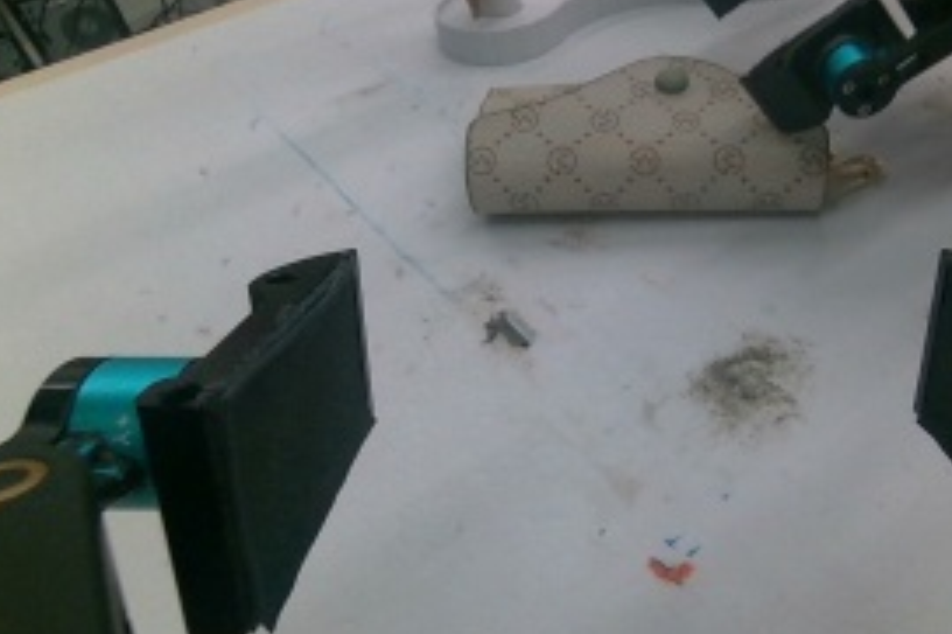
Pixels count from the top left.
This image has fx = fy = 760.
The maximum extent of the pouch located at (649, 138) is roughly 11 cm.
